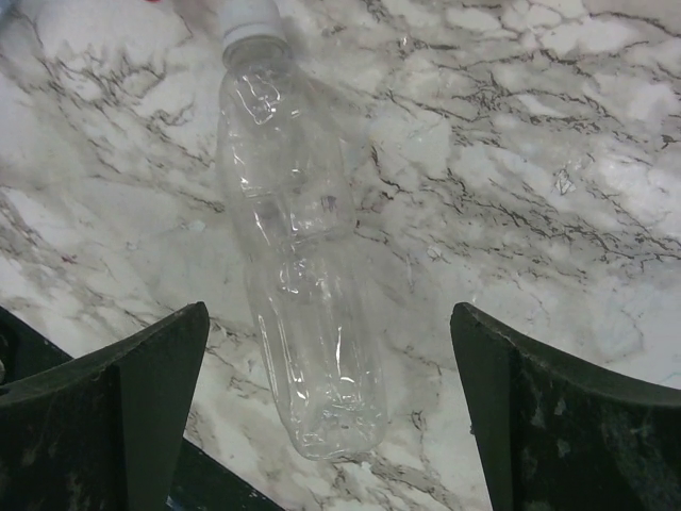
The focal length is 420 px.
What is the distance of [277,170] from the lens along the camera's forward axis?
0.23 m

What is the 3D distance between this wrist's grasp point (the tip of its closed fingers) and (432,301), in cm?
9.3

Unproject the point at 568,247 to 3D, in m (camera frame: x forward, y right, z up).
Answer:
(0.199, 0.108, 0.005)

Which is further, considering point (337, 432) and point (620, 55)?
point (337, 432)

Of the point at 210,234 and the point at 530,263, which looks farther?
the point at 210,234

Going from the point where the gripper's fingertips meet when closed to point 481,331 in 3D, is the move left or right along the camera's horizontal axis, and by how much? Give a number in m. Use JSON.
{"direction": "right", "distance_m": 0.044}

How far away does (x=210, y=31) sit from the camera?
0.728 feet

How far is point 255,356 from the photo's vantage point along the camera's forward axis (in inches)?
10.48

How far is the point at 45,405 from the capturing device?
70mm

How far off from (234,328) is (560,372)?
0.22 m

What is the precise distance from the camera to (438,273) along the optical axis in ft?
0.72

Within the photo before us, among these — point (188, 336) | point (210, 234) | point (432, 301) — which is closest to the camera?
point (188, 336)

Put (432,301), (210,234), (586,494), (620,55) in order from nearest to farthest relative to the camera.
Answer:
(586,494) → (620,55) → (432,301) → (210,234)

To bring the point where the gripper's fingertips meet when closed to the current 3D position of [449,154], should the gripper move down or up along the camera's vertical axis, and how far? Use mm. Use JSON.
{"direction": "up", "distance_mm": 70}

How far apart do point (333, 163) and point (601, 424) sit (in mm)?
182

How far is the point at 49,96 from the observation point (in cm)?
26.1

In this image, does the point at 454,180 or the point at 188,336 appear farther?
the point at 454,180

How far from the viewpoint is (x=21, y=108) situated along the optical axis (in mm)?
270

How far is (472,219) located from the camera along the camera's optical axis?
0.683 feet

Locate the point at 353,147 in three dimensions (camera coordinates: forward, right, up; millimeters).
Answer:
(216, 5, 57)

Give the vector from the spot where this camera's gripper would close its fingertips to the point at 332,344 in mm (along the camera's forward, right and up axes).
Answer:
(92, -1, -30)

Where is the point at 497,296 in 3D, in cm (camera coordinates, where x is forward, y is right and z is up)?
(21.4, 7.9, -1.9)

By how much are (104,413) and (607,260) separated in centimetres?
20.8

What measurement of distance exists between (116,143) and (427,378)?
235mm

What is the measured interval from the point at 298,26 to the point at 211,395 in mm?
235

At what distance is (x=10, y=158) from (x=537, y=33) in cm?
33.2

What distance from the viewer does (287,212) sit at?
23.5 cm
